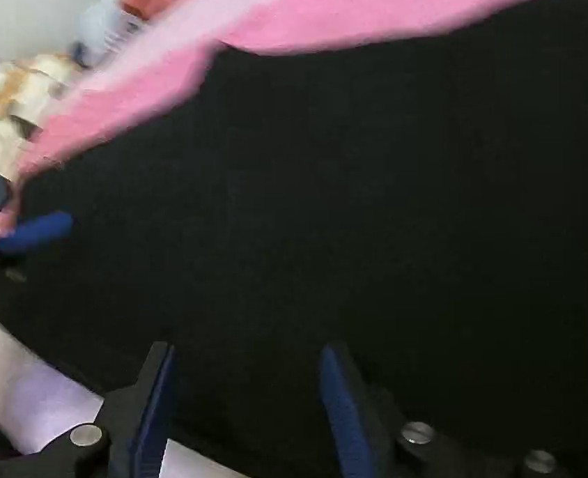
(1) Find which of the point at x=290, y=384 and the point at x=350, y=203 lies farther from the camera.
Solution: the point at x=350, y=203
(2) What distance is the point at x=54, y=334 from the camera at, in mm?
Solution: 232mm
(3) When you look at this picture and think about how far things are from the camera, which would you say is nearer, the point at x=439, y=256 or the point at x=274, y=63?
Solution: the point at x=439, y=256
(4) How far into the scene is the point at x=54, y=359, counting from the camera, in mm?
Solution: 220mm
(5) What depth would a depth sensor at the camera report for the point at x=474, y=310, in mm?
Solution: 116mm
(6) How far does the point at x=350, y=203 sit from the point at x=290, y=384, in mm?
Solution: 69mm
